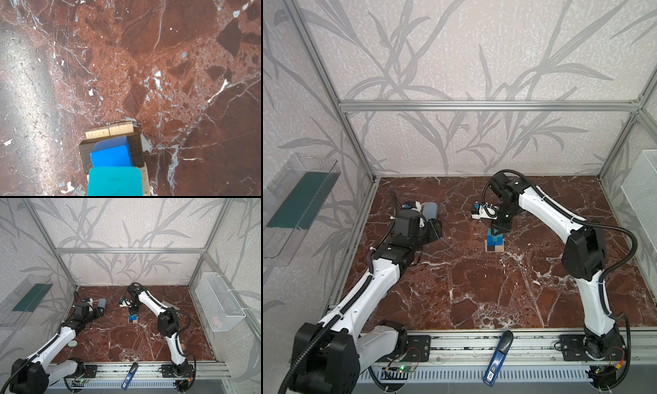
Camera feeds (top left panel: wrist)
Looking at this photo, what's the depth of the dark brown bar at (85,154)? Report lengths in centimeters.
16.4
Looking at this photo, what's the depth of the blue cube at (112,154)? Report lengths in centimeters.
13.3
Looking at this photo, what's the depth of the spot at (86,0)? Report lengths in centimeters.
18.7
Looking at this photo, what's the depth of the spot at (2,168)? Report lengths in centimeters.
19.1
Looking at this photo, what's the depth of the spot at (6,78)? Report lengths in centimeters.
18.7
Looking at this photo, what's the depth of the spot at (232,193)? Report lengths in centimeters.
20.0
